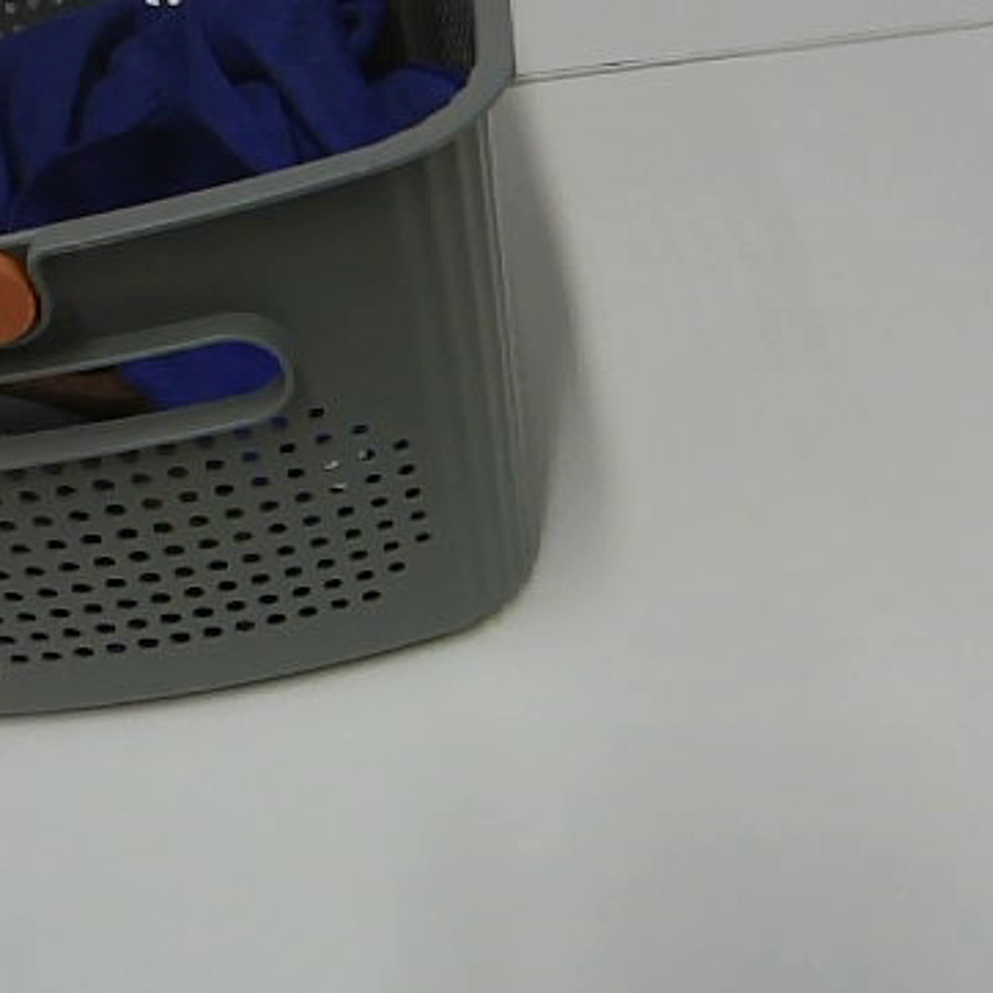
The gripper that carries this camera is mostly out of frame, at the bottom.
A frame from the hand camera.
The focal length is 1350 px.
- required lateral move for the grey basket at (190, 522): Left
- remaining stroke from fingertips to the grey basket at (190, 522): 0.272 m
